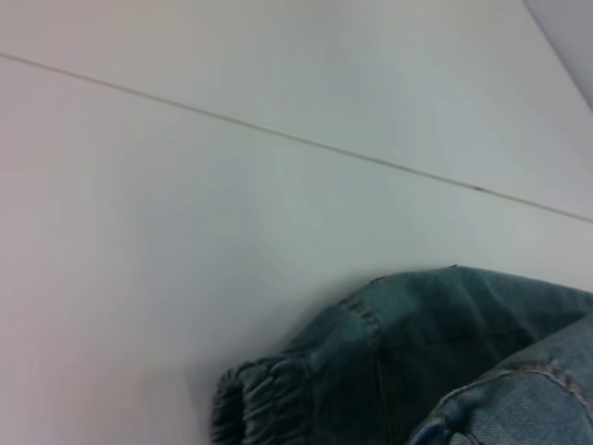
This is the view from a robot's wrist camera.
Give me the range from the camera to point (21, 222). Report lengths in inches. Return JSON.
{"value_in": 10.7}
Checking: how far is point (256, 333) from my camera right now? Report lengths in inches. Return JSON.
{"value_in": 12.4}
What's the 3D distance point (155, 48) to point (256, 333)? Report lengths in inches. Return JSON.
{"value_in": 8.5}
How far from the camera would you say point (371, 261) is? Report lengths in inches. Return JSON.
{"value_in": 16.1}
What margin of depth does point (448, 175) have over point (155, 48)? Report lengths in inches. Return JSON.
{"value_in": 5.9}
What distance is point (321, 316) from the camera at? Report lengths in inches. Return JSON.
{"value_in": 13.5}
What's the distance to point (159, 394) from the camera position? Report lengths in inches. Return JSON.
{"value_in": 10.4}
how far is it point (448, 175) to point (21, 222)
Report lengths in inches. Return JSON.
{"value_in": 15.7}
